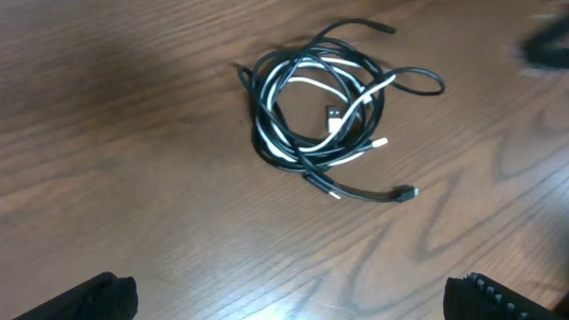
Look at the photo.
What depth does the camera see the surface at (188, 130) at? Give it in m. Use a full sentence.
The camera is separated from the surface at (188, 130) by 0.318 m.

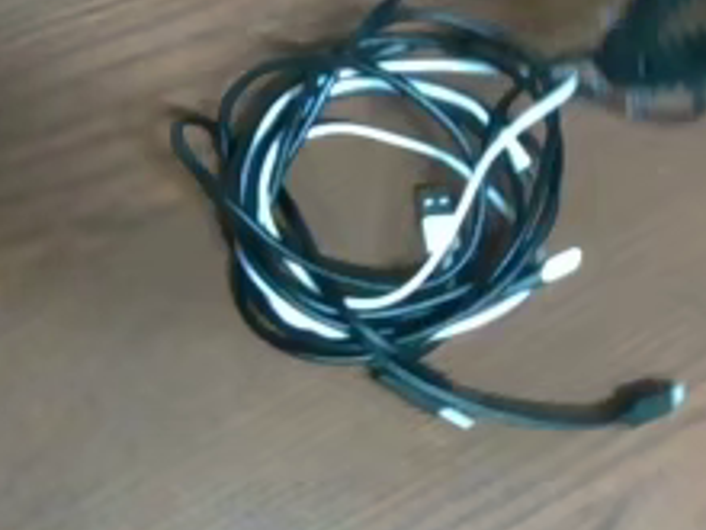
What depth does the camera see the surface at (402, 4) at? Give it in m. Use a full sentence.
The camera is separated from the surface at (402, 4) by 0.442 m.

